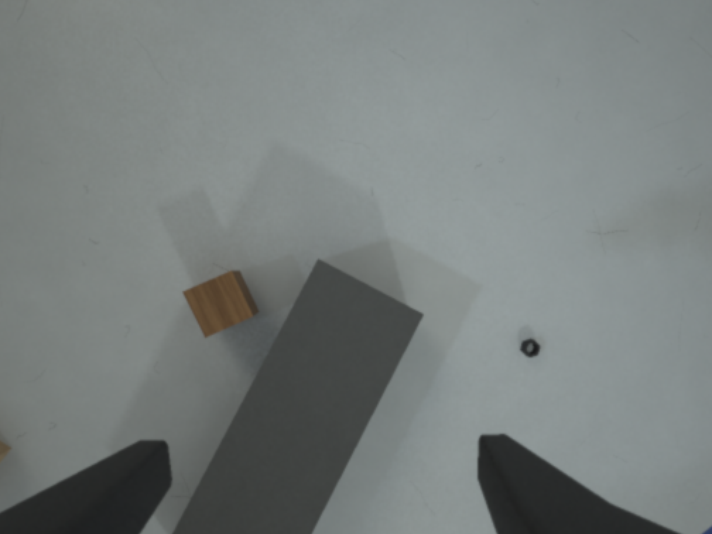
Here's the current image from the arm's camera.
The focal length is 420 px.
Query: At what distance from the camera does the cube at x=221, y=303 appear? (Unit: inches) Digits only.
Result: 8.1
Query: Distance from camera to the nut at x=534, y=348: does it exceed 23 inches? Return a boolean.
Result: False
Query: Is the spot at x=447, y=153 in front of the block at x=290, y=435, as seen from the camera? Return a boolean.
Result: False
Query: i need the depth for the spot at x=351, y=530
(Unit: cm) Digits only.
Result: 23.6
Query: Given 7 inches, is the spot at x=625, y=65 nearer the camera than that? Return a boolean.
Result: False
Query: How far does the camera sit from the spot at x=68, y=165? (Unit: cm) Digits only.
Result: 22.4
